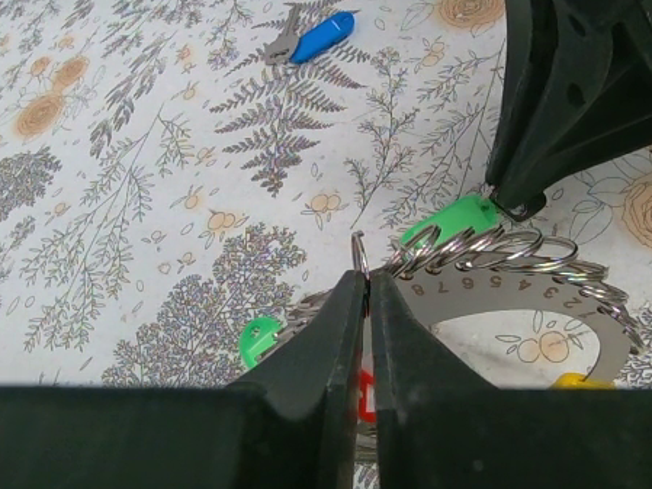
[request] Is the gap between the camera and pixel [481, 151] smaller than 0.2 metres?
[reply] no
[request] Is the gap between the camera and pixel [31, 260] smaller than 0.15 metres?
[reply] no
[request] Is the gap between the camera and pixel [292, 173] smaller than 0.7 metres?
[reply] yes
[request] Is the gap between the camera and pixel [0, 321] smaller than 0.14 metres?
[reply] no
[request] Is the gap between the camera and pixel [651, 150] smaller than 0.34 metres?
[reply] yes
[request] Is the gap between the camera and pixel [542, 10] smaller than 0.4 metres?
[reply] yes
